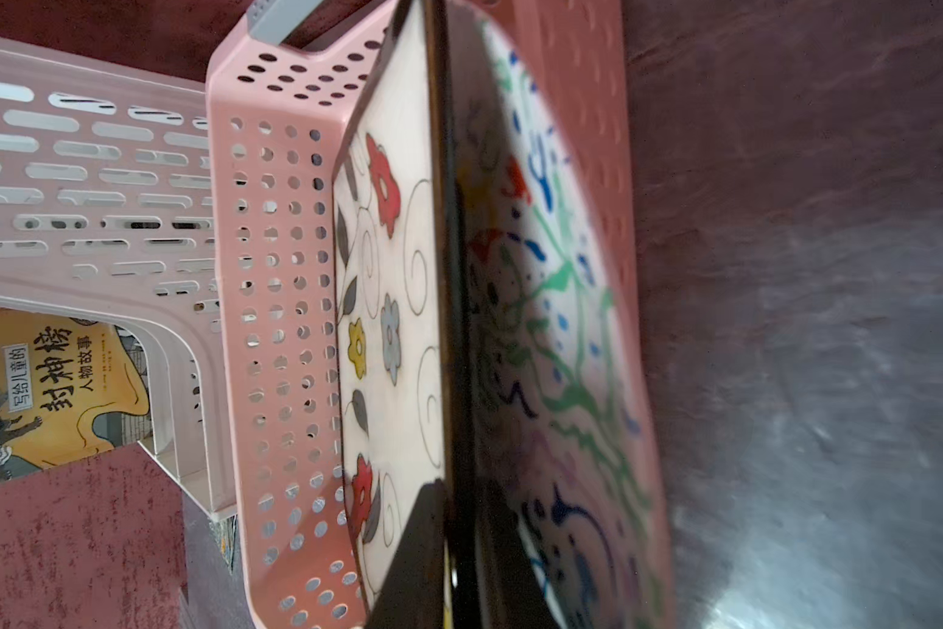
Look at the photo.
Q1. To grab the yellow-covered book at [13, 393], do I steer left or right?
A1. Left.

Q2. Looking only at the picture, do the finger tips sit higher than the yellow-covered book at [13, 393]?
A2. No.

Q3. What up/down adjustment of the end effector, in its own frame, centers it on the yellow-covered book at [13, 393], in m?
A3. Down: 0.146 metres.

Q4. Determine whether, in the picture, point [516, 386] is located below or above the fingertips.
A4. Above.

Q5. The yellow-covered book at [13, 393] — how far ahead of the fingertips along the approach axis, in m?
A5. 0.194 metres.

